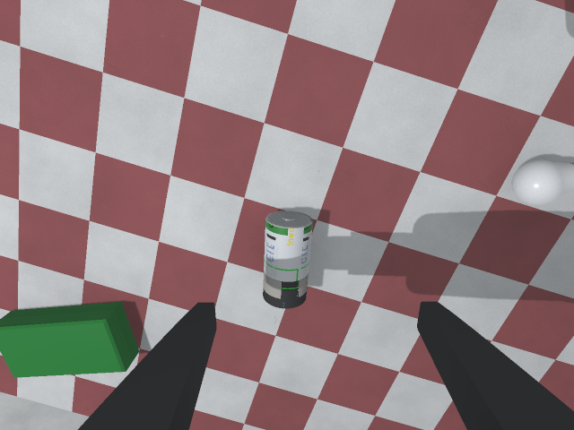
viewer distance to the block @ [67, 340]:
8.7 inches
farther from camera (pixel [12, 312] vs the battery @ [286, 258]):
pixel [12, 312]
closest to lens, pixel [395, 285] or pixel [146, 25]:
pixel [146, 25]
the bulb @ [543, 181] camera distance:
6.5 inches
